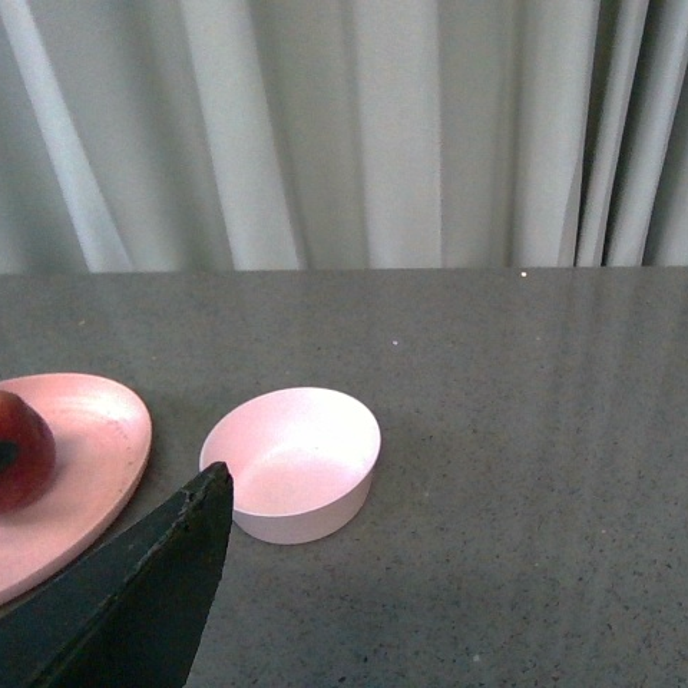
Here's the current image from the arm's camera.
**Fingertips to the apple, what's the distance?**
39.4 cm

**How much more must the gripper move forward for its fingers to be level with the bowl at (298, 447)?**
27.5 cm

**quick check: the bowl left or right of the tool tip**
Left

